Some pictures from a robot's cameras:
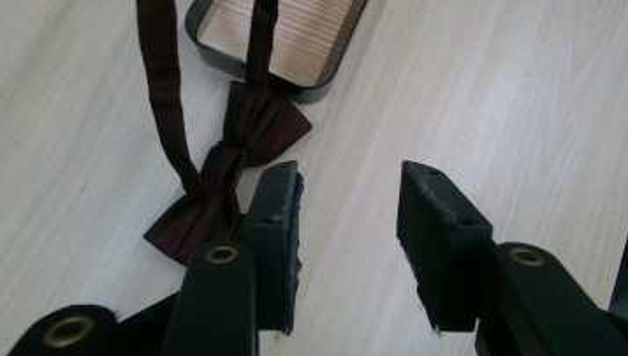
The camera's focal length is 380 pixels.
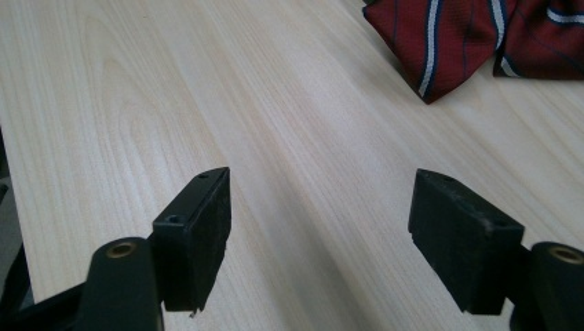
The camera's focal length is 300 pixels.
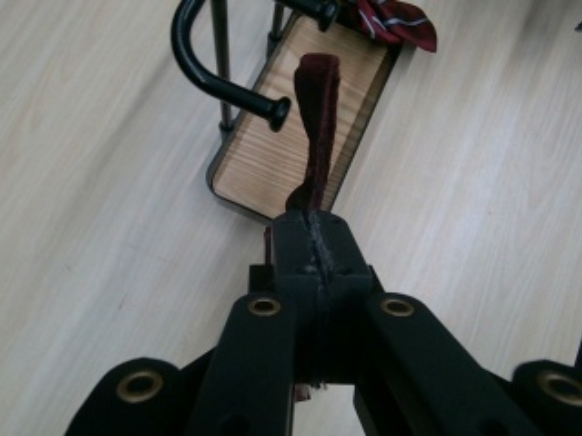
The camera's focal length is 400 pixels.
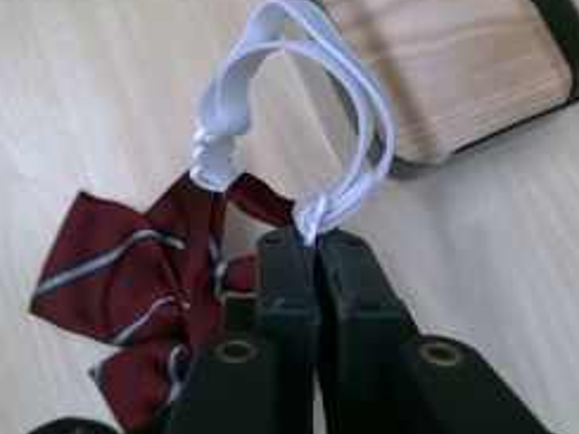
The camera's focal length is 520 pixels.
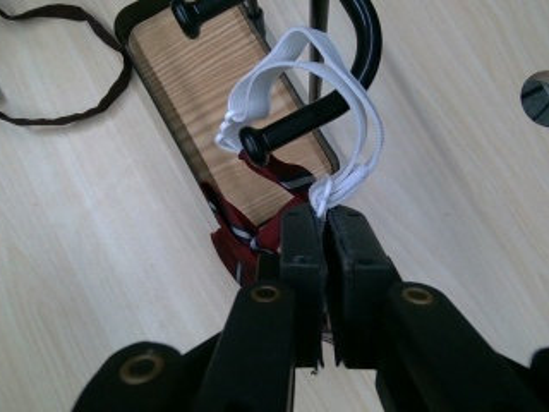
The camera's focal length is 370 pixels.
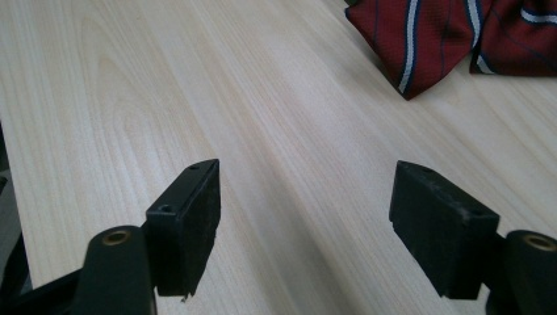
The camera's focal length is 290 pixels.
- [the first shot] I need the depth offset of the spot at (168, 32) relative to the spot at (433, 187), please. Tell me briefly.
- Close to 0.056 m.
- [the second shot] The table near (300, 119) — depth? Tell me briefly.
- Looks like 0.161 m.
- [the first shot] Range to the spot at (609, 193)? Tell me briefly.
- Looks like 0.264 m.
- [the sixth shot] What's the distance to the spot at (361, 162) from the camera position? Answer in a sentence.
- The camera is 0.150 m from the spot at (361, 162).
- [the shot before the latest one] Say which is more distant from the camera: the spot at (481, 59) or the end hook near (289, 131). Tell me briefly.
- The spot at (481, 59), I'd say.
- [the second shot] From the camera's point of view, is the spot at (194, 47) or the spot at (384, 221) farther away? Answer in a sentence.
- The spot at (194, 47), it's more distant.
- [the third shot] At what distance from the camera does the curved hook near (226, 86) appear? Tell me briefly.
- Roughly 0.142 m.
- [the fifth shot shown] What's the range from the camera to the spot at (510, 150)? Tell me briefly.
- Somewhere near 0.300 m.
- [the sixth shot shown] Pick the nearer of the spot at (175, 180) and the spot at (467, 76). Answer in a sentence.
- The spot at (175, 180) is closer to the camera.
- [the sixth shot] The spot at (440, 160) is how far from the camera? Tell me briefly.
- Maybe 0.148 m.
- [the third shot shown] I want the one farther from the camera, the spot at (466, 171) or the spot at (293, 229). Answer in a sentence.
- The spot at (466, 171) is more distant.
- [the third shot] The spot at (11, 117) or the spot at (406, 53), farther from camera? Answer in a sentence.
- That would be the spot at (406, 53).
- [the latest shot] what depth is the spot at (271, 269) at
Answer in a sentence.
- I'd say 0.134 m.
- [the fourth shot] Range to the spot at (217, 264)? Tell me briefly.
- Maybe 0.223 m.
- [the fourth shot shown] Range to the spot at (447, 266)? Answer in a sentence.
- That's 0.236 m.
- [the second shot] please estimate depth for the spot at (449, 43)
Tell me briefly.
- Looks like 0.150 m.
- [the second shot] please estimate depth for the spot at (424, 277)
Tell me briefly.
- Maybe 0.131 m.
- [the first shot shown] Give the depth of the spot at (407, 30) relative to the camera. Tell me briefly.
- About 0.272 m.
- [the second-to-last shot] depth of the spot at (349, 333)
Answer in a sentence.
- It's 0.078 m away.
